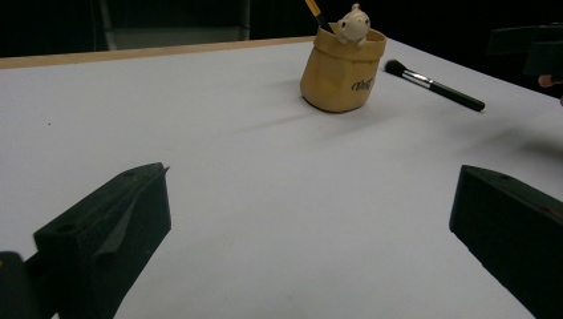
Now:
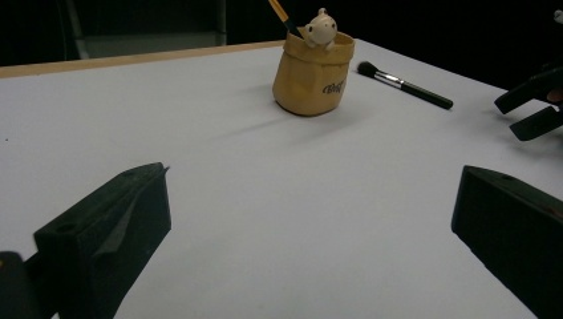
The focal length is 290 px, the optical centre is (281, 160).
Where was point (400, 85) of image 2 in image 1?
[429, 85]
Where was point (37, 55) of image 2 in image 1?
[69, 46]
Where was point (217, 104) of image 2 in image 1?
[244, 97]
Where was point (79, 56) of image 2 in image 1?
[107, 47]
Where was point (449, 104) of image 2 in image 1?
[480, 106]
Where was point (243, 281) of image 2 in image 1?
[272, 271]
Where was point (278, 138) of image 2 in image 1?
[305, 134]
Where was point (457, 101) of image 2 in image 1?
[489, 103]
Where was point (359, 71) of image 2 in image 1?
[386, 69]
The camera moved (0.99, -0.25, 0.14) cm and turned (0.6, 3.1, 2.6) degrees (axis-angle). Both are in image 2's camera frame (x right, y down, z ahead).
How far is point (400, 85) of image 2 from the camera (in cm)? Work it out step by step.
Match in image 1: (429, 85)
Lens distortion: small
Without the rotation = (429, 85) rotated by (-0.6, -3.1, -2.6) degrees = (406, 84)
Disparity in x = 406 − 400 = 6 px, too small to triangulate
Estimated depth ≈ 41.8 cm
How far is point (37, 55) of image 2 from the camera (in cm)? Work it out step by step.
Match in image 1: (69, 46)
Lens distortion: small
Without the rotation = (69, 46) rotated by (-0.6, -3.1, -2.6) degrees = (40, 55)
Disparity in x = 40 − 37 = 3 px, too small to triangulate
Estimated depth ≈ 132.0 cm
